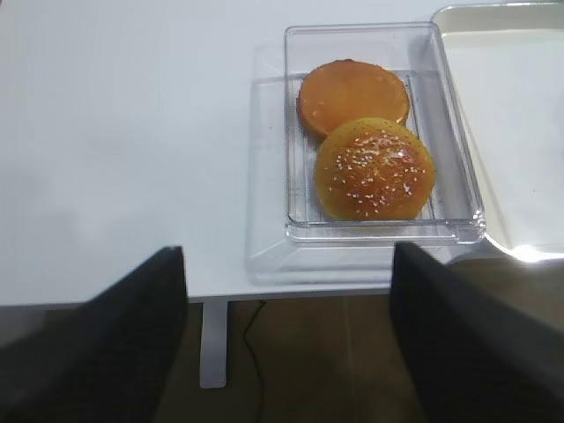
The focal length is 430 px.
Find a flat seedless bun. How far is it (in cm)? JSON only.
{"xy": [352, 96], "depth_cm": 37.5}
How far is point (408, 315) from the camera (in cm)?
10.7
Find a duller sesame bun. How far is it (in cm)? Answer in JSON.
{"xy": [374, 170], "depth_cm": 29.8}
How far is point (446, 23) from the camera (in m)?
0.42
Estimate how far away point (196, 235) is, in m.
0.34
